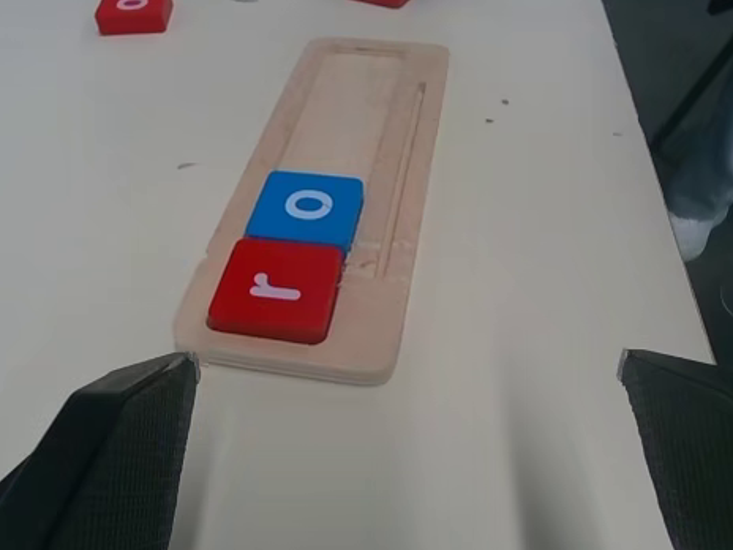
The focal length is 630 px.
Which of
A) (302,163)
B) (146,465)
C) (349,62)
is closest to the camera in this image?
(146,465)

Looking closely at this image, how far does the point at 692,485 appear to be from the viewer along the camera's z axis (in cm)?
8.2

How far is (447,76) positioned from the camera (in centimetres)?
26.0

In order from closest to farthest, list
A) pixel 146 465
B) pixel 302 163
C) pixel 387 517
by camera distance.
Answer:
1. pixel 146 465
2. pixel 387 517
3. pixel 302 163

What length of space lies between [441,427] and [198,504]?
0.060 meters

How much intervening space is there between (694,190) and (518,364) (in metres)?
1.020

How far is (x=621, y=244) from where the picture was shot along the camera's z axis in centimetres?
19.8

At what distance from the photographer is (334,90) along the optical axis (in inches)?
9.90

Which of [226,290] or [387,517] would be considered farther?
[226,290]

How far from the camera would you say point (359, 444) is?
14.8cm

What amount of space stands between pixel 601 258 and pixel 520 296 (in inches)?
1.25

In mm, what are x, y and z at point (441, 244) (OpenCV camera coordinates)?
(23, -9, 196)

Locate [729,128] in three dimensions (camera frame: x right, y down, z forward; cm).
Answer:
(55.8, -22.5, 97.4)

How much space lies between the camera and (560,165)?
22.4cm

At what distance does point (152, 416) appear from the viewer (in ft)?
0.271

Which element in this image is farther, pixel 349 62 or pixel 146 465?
pixel 349 62

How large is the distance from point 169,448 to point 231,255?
9.4cm

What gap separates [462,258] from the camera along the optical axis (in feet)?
0.629

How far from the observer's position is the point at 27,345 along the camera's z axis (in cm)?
16.8

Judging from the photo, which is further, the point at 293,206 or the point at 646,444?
the point at 293,206

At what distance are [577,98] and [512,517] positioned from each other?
0.179 meters

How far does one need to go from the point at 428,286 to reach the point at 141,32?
0.649 ft

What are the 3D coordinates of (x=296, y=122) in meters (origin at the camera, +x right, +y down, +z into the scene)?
(-0.026, -0.056, 0.236)
